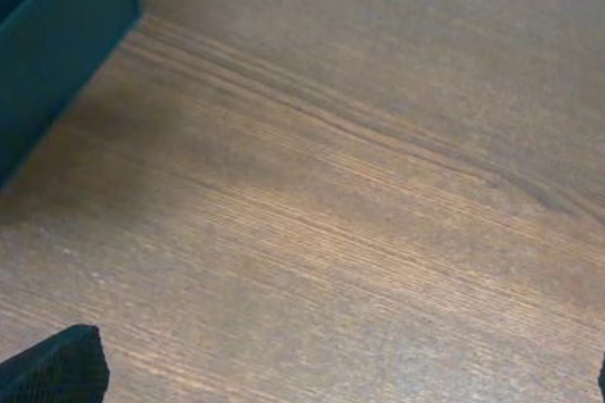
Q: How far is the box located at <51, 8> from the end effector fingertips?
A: 26.1 centimeters
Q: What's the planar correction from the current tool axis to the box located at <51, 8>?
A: 15.9 centimeters left and 3.5 centimeters up
